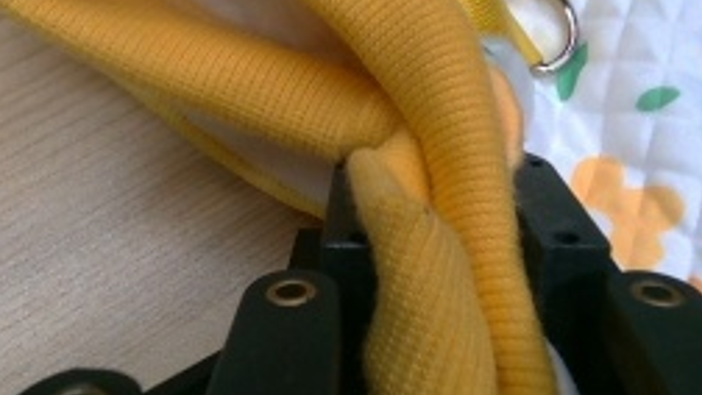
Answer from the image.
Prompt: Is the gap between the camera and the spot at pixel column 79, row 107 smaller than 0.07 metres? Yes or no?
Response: No.

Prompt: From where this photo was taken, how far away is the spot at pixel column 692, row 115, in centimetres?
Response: 11.9

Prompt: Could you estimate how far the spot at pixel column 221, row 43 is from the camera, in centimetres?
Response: 8.8

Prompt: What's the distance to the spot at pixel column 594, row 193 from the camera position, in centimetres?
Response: 12.5

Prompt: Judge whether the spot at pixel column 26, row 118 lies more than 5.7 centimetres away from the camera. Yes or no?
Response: Yes.

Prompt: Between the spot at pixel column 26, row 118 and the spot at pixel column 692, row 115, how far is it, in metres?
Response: 0.138

